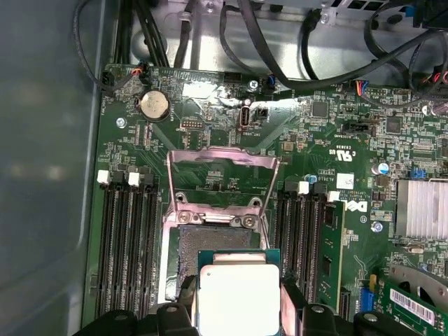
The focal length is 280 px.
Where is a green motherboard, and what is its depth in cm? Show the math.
Pixel: (330, 140)
Endpoints: (94, 196), (397, 196)
Apparent span = 397 - 94 = 303 px
True span ~ 22.6 cm
Depth = focal length * true span / apparent span = 280 * 22.6 / 303 = 20.9 cm
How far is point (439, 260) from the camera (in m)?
0.210
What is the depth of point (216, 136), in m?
0.206
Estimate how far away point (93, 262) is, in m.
0.197
